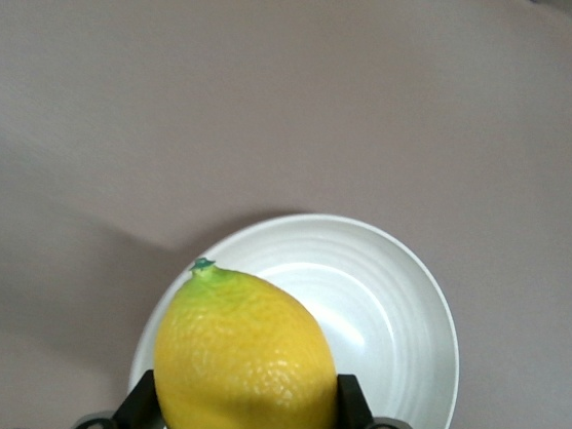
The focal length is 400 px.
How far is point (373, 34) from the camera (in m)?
0.276
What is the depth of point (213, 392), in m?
0.119
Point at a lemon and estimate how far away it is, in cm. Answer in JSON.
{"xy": [249, 379], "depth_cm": 11.9}
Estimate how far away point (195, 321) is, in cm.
12.6
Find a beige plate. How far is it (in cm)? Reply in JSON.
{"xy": [408, 309], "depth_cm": 28.4}
